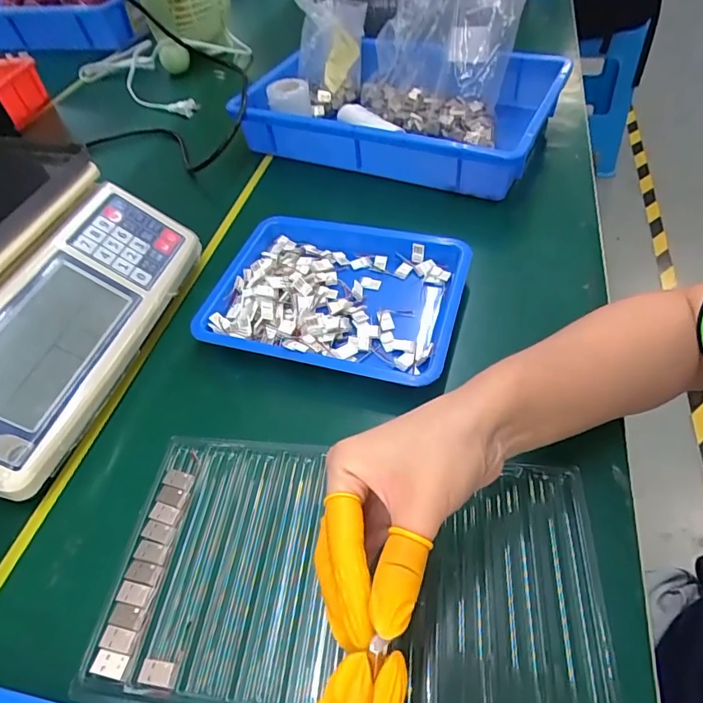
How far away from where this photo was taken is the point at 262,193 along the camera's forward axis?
627mm

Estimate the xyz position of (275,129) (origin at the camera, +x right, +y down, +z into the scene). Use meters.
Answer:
(-0.091, -0.267, 0.577)

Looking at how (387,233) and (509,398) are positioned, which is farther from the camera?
(387,233)

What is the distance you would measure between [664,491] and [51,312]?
3.923 feet

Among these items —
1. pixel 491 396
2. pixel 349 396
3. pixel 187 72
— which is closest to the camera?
pixel 491 396

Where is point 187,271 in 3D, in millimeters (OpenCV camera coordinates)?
(-159, -78, 465)

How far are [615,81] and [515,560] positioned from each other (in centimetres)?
175.7

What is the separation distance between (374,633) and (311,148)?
1.753 ft

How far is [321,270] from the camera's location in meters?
0.464

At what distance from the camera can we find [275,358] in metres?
0.387

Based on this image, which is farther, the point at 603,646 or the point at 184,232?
the point at 184,232

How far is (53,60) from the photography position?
943mm

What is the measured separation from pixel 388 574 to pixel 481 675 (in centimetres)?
13.9

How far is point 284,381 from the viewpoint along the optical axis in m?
0.391

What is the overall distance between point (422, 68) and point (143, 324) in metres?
0.508

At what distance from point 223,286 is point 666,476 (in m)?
1.091

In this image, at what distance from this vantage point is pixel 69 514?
35.5 cm

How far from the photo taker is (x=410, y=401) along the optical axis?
0.361 meters

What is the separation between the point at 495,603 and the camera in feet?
1.006

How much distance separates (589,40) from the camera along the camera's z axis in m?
1.520

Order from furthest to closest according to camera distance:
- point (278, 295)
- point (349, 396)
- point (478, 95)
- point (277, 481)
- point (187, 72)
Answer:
point (187, 72) > point (478, 95) > point (278, 295) > point (349, 396) > point (277, 481)

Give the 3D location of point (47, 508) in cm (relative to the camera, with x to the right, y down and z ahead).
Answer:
(-21.8, 11.3, 34.5)

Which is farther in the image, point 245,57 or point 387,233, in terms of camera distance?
point 245,57
